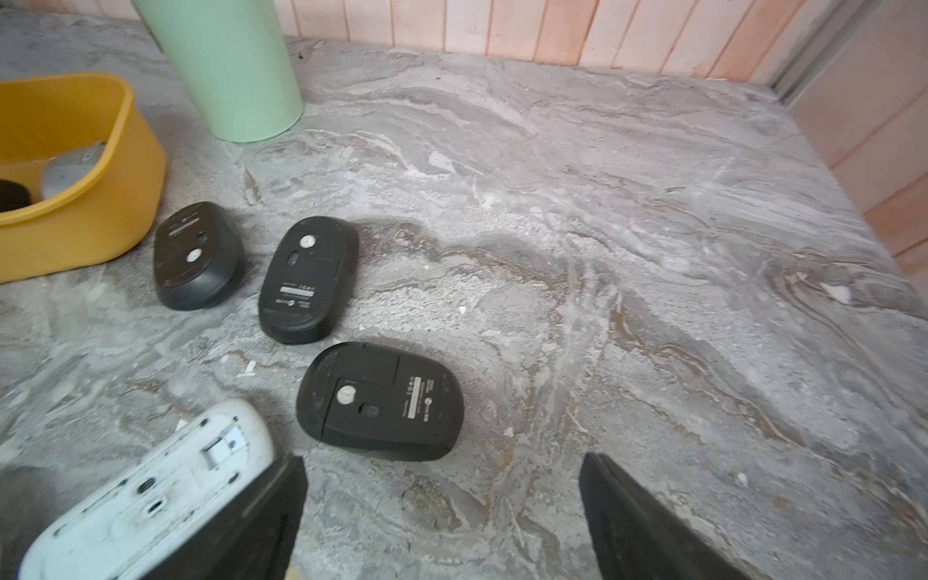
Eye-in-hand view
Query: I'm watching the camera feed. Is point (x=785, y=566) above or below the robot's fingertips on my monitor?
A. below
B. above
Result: A
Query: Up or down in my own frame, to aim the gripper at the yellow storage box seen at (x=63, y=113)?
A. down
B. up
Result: B
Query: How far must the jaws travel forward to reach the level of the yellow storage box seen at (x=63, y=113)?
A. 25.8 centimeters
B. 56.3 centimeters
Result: A
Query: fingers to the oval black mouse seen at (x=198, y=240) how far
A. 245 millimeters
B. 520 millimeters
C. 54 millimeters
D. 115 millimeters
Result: A
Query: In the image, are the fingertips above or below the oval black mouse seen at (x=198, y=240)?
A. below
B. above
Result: A
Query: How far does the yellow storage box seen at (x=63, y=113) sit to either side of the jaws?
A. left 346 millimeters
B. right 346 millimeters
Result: A
